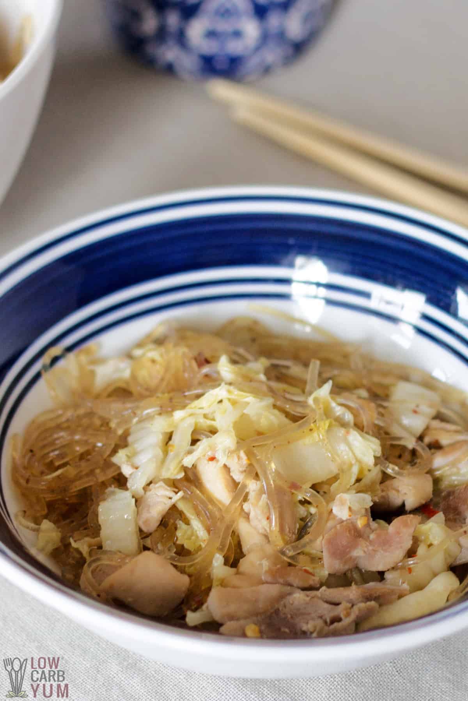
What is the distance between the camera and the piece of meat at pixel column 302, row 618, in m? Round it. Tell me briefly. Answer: It's roughly 0.34 m from the lens.
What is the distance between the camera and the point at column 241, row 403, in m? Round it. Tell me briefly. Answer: It's roughly 0.40 m from the lens.
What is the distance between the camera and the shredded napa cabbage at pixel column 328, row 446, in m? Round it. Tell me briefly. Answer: It's roughly 0.39 m from the lens.
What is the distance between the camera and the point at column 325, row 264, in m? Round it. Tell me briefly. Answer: It's roughly 0.46 m from the lens.
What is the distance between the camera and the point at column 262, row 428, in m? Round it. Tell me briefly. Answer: It's roughly 0.40 m from the lens.
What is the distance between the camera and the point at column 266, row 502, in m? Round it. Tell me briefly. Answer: It's roughly 0.37 m from the lens.
